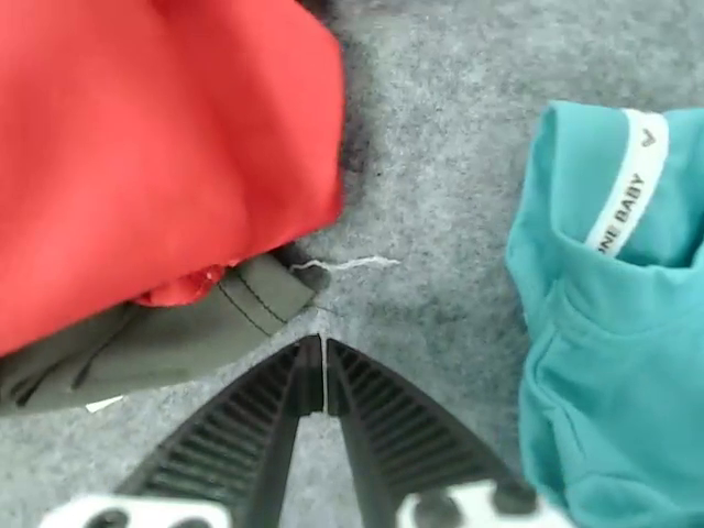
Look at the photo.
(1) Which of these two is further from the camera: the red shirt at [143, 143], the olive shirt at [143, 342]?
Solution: olive shirt
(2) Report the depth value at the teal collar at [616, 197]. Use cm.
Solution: 12.7
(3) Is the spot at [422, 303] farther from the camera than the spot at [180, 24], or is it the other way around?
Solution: spot at [422, 303]
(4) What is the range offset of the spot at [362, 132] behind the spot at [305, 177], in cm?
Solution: 3.1
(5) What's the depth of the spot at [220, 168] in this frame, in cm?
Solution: 10.3
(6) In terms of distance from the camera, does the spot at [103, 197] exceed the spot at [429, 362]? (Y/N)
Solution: N.
